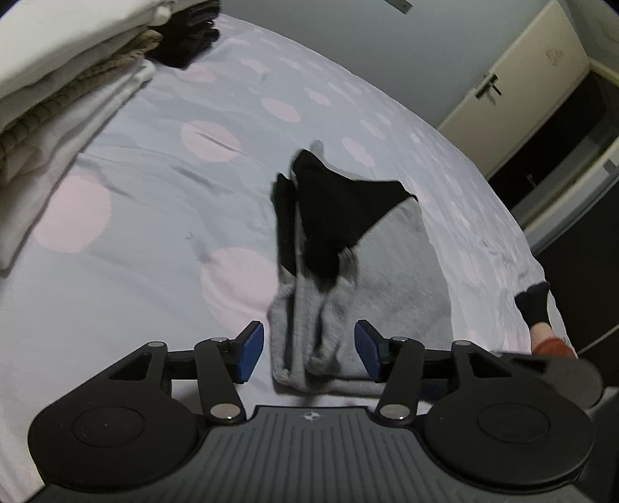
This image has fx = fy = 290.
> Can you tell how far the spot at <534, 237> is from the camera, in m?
It's 1.863 m away.
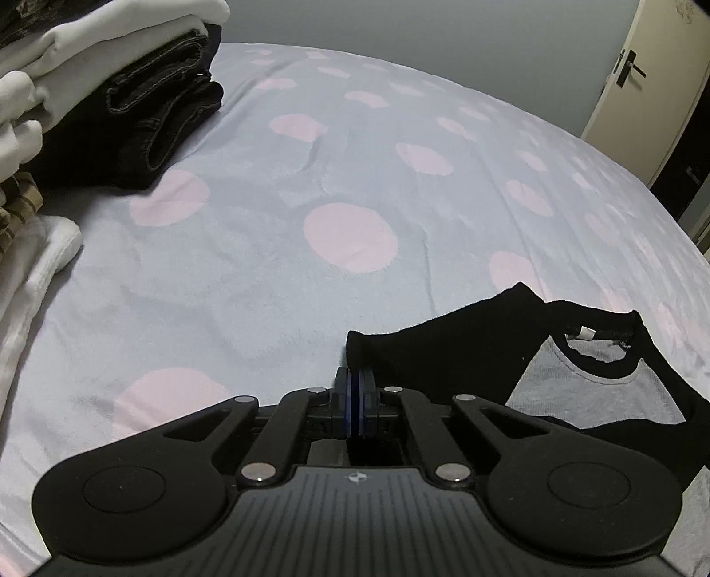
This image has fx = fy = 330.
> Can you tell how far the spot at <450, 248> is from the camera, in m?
It's 0.256 m away.
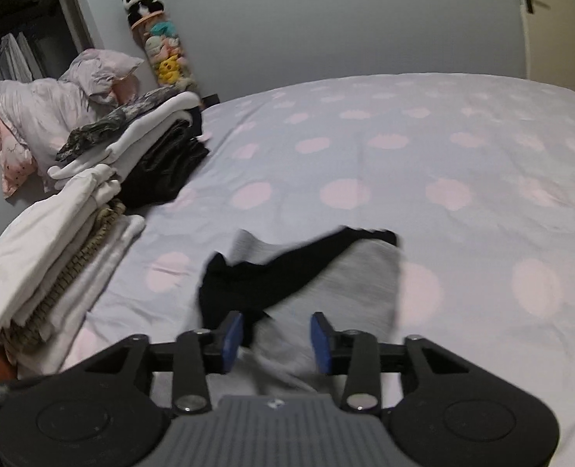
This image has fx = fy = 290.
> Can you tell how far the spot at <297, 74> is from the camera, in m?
It's 1.763 m away.
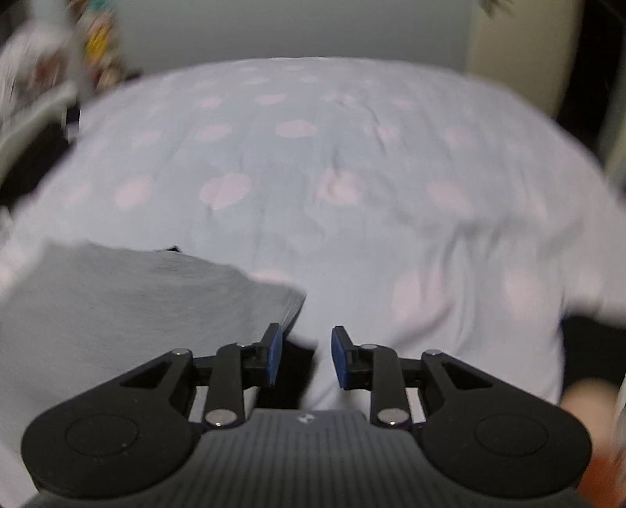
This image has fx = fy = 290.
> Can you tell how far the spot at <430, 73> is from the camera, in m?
It's 0.774 m away.
